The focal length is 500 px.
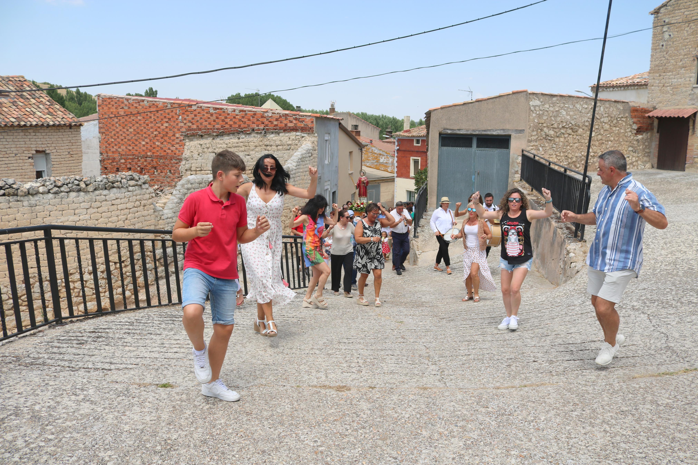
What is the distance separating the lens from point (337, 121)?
87.0ft

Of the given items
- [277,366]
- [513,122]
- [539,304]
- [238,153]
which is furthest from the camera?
[238,153]

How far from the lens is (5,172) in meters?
18.2

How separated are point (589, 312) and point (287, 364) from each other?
366 centimetres

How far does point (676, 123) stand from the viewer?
61.3 feet

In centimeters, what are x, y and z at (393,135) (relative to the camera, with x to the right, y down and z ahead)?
(439, -966, 4916)

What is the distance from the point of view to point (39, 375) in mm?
3742

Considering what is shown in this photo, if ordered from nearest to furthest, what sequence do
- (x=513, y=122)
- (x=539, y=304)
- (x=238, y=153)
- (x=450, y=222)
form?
(x=539, y=304), (x=450, y=222), (x=513, y=122), (x=238, y=153)

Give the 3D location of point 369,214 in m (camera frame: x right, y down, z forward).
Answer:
(0.31, -0.27, 7.64)

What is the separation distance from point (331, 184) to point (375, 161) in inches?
947

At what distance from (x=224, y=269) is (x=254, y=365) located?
1250 mm

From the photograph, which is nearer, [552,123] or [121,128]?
[552,123]

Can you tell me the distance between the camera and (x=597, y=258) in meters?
4.15

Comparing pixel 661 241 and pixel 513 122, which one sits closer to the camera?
pixel 661 241

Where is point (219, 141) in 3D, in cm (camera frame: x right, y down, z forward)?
(-562, -395, 2145)

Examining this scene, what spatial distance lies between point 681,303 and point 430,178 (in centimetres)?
1175

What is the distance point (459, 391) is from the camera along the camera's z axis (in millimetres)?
3740

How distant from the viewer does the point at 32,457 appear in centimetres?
265

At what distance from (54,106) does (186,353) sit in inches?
799

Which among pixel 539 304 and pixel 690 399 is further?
pixel 539 304

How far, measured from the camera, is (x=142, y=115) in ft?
74.9

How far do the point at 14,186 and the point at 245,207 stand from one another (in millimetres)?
10527

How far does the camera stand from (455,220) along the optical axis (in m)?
14.4
